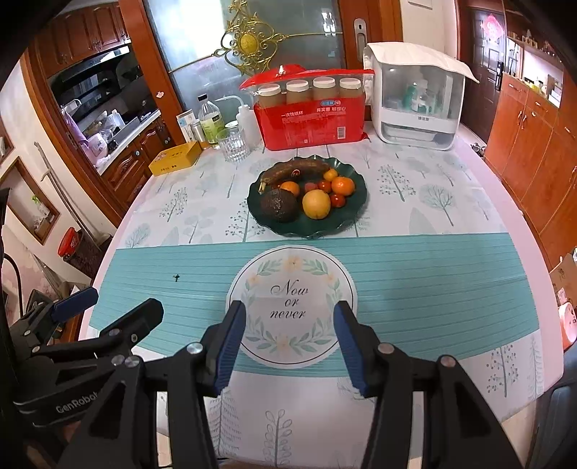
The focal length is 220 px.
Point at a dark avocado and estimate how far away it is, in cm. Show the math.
Location: (279, 204)
Edges: (260, 201), (297, 208)
Size in the image = √((297 − 260)² + (208 − 201)²) = 38 px
Actual size ≈ 6.8 cm
Depth = focal length × actual size / size in the image = 220 × 6.8 / 38 = 39.4 cm
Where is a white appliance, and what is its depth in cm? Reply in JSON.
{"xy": [419, 83], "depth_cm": 37.2}
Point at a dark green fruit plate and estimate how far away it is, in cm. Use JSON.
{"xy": [303, 227], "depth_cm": 39.7}
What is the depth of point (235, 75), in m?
0.561
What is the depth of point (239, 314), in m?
0.112
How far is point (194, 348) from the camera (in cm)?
7.8
